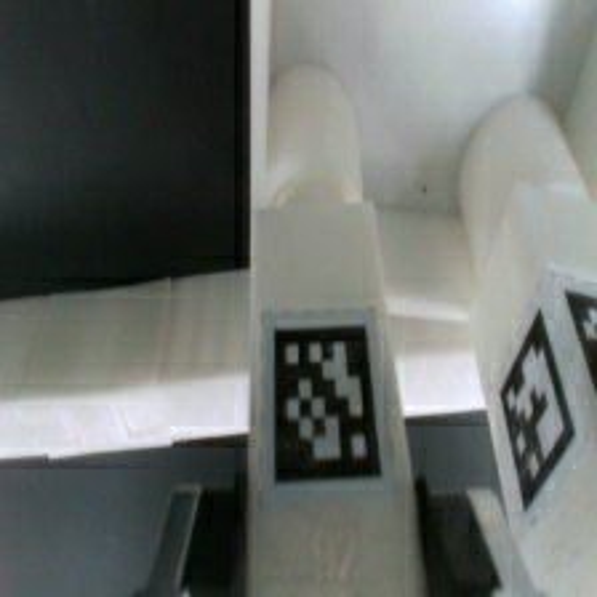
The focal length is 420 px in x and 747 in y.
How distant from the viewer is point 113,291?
0.555ft

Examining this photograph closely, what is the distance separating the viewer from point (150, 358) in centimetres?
15.5

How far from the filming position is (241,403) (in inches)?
6.13

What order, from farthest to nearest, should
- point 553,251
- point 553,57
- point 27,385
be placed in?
point 27,385 > point 553,57 > point 553,251

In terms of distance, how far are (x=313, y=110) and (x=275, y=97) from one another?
1.2cm

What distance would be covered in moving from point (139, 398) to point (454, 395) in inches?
4.48

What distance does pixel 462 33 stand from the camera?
0.127 metres

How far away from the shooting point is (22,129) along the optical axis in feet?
0.461

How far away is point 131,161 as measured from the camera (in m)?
0.146

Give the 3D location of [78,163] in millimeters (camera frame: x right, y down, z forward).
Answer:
(-77, -25, 146)

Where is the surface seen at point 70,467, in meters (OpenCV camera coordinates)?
(-0.125, 0.053, 0.228)

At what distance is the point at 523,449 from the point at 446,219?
60mm

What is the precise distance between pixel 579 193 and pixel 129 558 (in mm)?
269

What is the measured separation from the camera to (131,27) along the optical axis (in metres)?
0.126

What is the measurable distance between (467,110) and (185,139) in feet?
0.308

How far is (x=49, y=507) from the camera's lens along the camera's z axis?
24.5 centimetres

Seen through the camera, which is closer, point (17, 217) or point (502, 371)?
point (502, 371)

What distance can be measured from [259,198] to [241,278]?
47 mm

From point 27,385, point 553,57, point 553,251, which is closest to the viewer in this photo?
point 553,251

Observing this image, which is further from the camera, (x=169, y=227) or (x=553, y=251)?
(x=169, y=227)

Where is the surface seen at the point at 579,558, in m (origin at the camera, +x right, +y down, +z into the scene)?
(0.058, 0.031, 0.089)

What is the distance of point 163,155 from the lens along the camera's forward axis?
145 mm

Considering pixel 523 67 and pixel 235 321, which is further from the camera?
pixel 235 321
